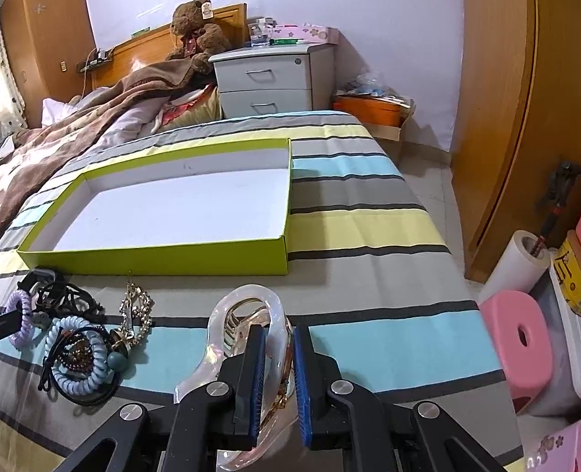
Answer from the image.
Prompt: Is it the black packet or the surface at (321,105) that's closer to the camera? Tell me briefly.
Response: I can't answer that: there isn't a black packet in the photo.

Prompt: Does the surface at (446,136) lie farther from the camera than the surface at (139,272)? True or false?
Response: True

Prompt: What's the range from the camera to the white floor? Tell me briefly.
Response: It's about 256 mm away.

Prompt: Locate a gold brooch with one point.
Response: (137,306)

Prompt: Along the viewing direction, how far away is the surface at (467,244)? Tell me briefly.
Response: Around 749 mm.

